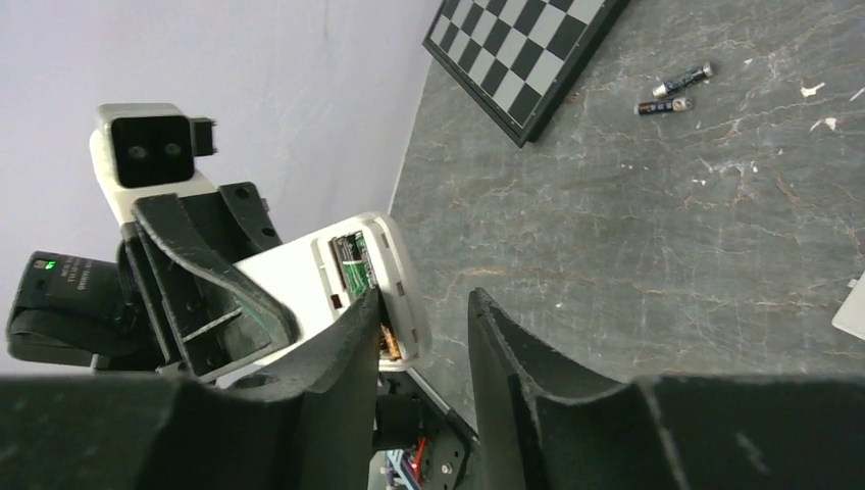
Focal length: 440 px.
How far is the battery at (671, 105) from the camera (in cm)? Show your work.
True span ≈ 4.2 cm
Endpoints: (634, 109), (692, 103)
Span in pixels = √((692 - 634)² + (109 - 103)²) = 58 px
Distance = focal length · true span / span in pixels = 440 · 4.2 / 58 = 31.9 cm
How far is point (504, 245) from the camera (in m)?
0.47
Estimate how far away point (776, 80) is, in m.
0.28
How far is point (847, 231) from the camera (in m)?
0.24
